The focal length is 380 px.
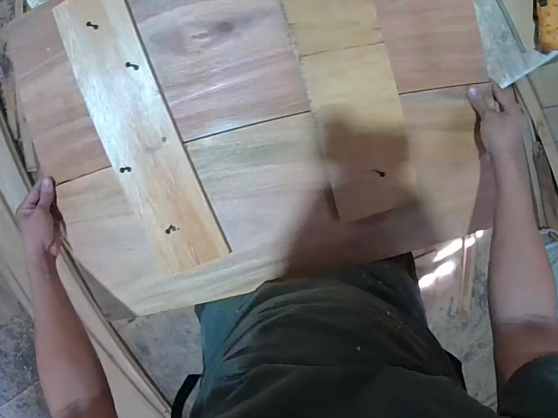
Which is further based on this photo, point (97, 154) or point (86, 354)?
point (97, 154)

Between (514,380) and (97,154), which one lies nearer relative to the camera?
(514,380)

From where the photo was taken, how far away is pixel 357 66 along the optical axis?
0.494 m

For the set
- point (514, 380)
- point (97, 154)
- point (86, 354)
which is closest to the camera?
point (514, 380)

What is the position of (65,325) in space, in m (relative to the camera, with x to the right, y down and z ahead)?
(-0.281, 0.148, 0.421)

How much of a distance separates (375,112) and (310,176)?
131 millimetres

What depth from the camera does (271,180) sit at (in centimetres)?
54.6

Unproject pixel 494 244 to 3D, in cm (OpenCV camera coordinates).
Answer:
(29.1, 4.4, 44.9)

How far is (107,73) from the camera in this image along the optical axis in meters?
0.466

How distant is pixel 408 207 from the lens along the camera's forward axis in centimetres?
57.1

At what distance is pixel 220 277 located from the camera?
1.894 feet

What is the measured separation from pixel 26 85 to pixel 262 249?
0.468 metres

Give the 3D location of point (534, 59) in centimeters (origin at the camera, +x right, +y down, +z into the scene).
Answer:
(45.7, -27.9, 52.8)

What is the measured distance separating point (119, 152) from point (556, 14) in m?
0.738

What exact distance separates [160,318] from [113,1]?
1349 mm

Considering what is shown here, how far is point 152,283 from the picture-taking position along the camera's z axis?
569mm

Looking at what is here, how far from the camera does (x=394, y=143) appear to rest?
52.9 centimetres

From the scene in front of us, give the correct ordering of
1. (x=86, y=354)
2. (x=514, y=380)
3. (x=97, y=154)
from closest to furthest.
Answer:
(x=514, y=380) → (x=86, y=354) → (x=97, y=154)

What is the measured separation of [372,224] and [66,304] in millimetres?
469

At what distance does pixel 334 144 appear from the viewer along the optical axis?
1.735 feet

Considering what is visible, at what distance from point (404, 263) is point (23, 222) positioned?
0.631 meters

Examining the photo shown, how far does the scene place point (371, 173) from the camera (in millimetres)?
541
